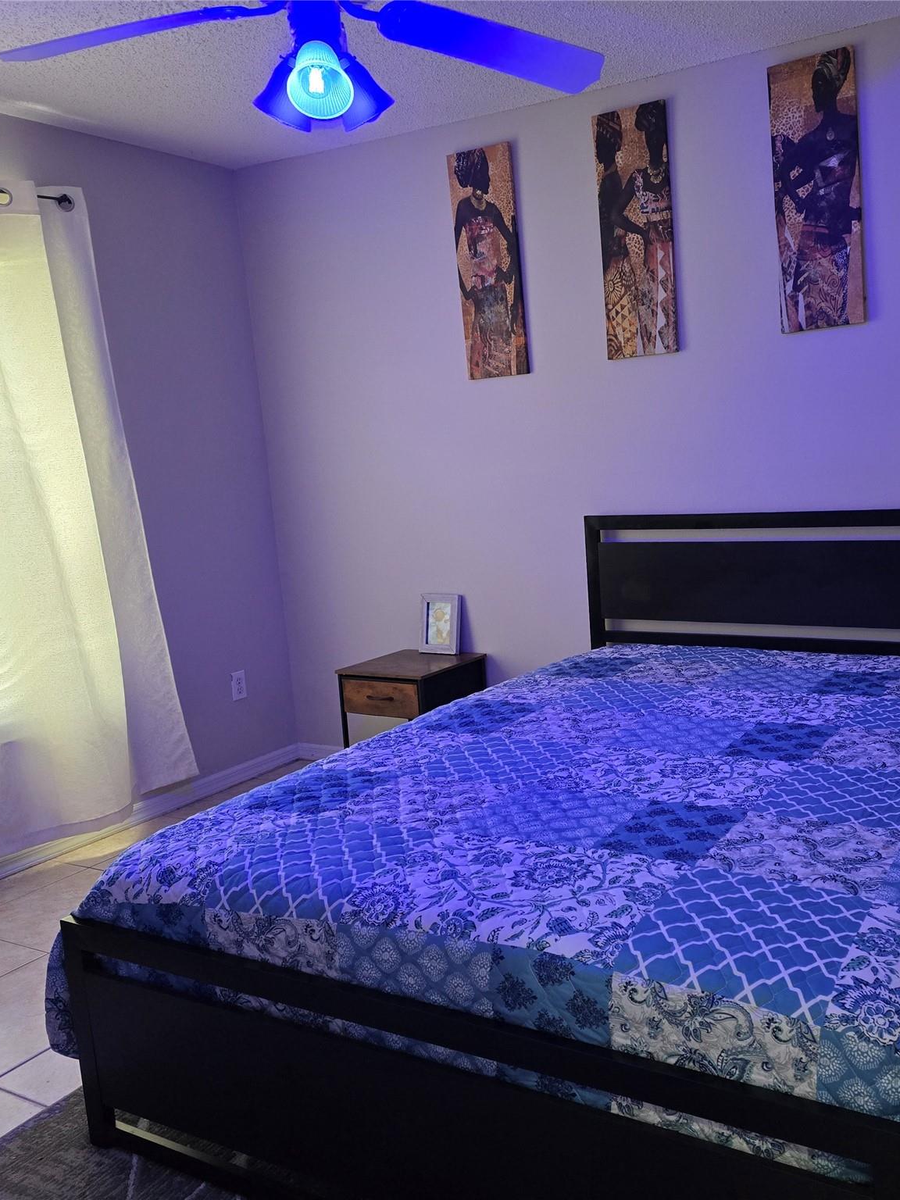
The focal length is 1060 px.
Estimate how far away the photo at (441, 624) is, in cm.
410.3
